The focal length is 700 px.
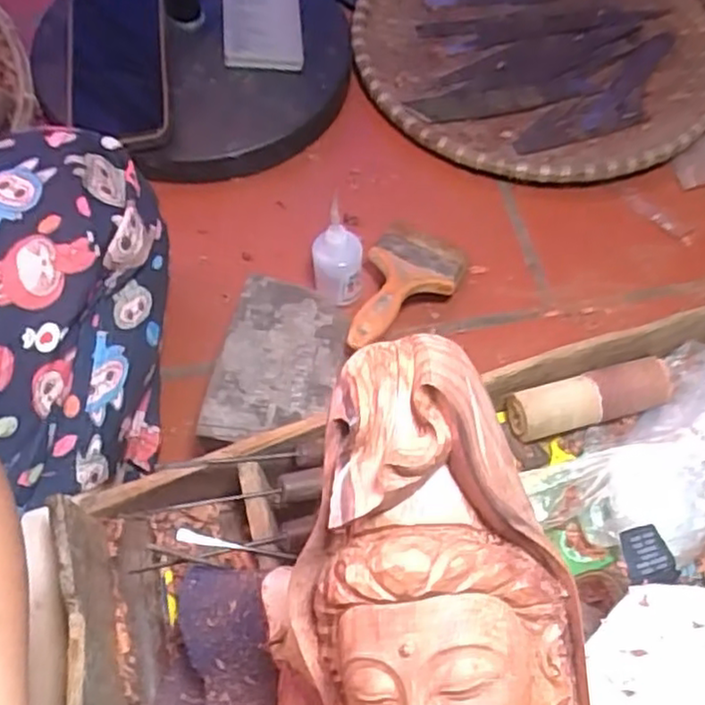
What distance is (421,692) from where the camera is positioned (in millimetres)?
156

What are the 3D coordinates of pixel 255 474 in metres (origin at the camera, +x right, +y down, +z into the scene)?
(-0.051, 0.065, 0.368)

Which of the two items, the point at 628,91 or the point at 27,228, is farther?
the point at 628,91

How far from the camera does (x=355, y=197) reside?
593 mm

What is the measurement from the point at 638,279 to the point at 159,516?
0.399m

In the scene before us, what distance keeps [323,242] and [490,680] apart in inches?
14.90

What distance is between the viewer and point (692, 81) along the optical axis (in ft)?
2.052

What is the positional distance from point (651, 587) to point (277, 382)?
0.802ft

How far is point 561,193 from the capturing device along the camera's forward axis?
0.584 metres

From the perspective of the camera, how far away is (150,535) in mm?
403

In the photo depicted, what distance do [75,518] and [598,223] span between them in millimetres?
437

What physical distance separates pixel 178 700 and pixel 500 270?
0.379 m

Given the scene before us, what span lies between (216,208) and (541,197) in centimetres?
26.4

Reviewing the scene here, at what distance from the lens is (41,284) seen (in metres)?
0.379

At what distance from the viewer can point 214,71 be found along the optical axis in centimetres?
59.4

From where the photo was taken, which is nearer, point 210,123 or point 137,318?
point 137,318

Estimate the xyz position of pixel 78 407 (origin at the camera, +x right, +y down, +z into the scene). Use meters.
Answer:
(-0.150, 0.032, 0.392)

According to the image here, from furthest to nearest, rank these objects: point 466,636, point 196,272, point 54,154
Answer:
1. point 196,272
2. point 54,154
3. point 466,636

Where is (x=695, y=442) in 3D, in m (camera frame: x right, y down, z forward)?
(0.184, 0.048, 0.362)

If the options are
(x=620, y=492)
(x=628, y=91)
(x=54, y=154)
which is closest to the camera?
(x=620, y=492)

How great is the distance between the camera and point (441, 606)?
0.529 ft

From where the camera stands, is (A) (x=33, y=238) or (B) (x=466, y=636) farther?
(A) (x=33, y=238)

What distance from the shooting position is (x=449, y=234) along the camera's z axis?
57.5 cm
